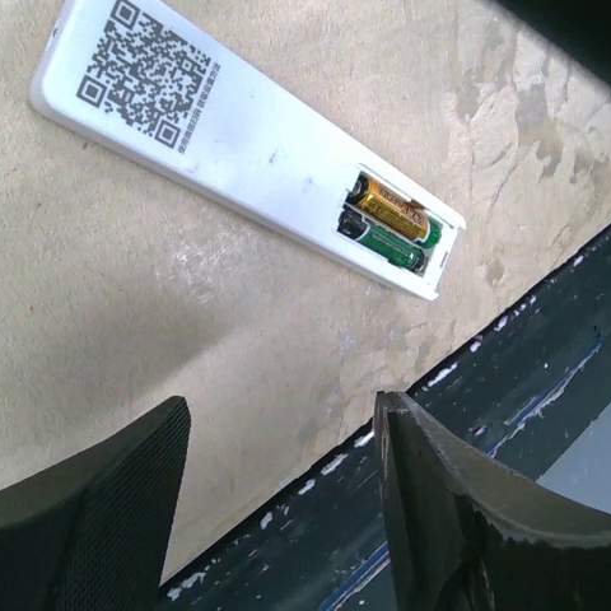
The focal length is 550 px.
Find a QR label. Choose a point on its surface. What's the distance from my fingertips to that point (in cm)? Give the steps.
Where the fingertips would meet: pixel (288, 400), depth ≈ 14.8 cm
QR label: pixel (149, 73), depth ≈ 13.0 cm
Forward = object depth - fingertip depth = 13.0 - 14.8 = -1.8 cm
Right of the fingertips ≈ -3.2 cm
Down from the fingertips ≈ -8.1 cm
Distance = sqrt(forward^2 + right^2 + down^2) = sqrt((-1.8)^2 + (-3.2)^2 + (-8.1)^2) = 8.9 cm
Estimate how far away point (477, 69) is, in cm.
22.5
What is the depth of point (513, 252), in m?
0.268
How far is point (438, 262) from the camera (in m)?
0.208
